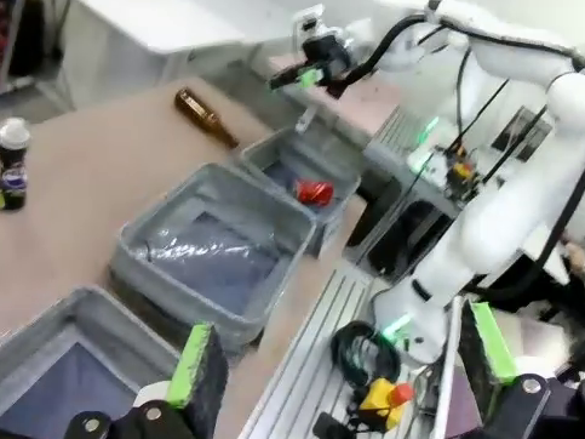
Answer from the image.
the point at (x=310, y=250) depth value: 854 millimetres
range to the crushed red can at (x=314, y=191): 947 millimetres
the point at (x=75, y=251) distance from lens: 578 millimetres
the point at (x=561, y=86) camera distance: 645 millimetres
